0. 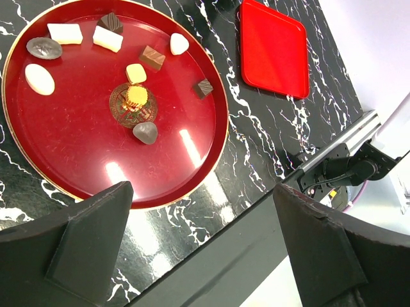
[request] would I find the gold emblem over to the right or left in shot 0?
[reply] left
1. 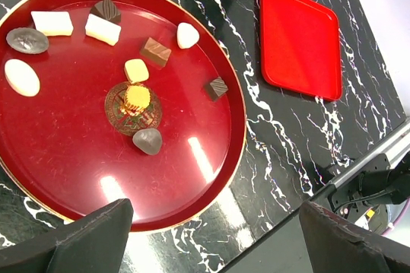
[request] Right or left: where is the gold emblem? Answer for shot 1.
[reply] left
